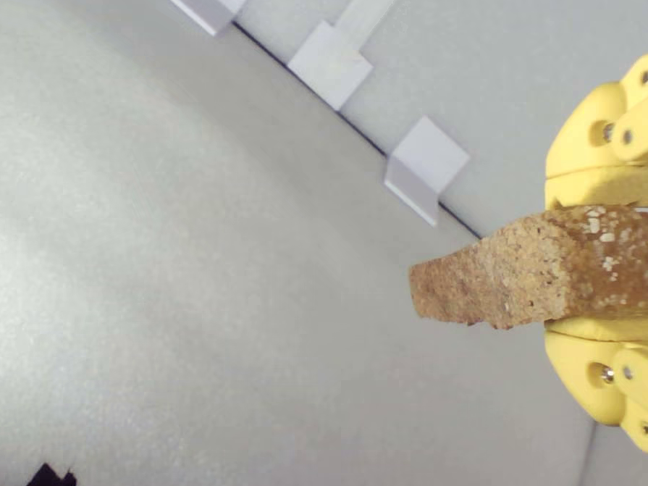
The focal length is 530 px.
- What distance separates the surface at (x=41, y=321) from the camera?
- Close to 13.2 in.
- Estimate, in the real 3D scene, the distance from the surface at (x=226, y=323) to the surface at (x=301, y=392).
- Approximately 3.2 in.
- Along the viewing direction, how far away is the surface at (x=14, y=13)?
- Approximately 16.4 in.
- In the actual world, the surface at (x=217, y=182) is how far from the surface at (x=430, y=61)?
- I get 11.6 in.
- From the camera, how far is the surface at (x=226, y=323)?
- It's roughly 16.3 in from the lens.
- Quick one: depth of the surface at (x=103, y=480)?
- Its depth is about 12.6 in.
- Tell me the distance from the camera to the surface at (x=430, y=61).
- 24.3 in from the camera.
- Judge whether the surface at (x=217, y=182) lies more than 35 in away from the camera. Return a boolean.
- false
